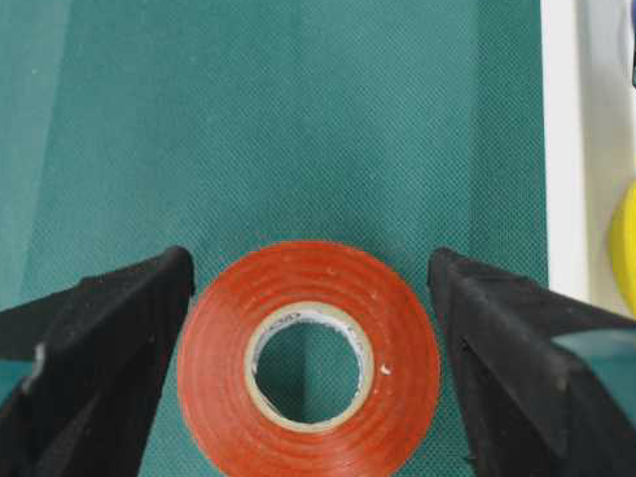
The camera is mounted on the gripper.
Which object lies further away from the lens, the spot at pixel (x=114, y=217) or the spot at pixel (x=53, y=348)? the spot at pixel (x=114, y=217)
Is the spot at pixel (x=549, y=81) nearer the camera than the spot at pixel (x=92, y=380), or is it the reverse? the spot at pixel (x=92, y=380)
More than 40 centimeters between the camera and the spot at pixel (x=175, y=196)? no
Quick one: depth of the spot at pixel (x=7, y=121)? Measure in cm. 28 centimeters
